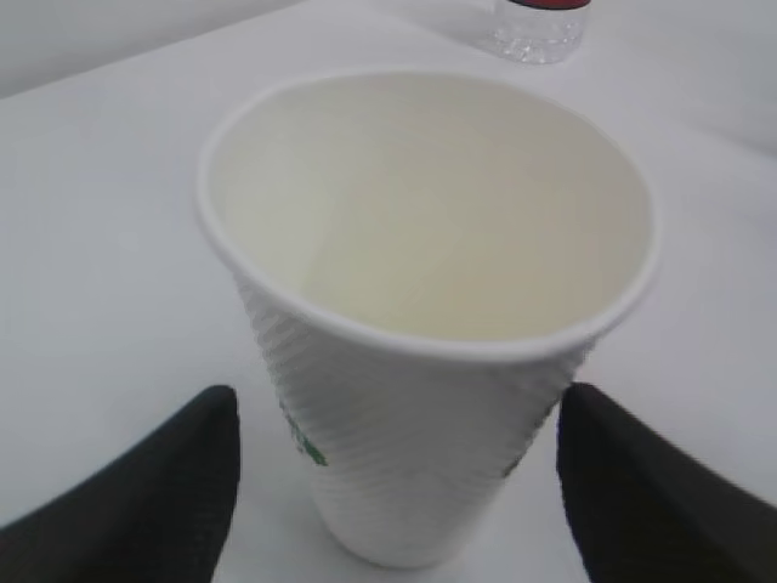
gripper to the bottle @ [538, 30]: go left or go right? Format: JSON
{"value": "right"}
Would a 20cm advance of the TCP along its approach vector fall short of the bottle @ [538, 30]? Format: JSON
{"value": true}
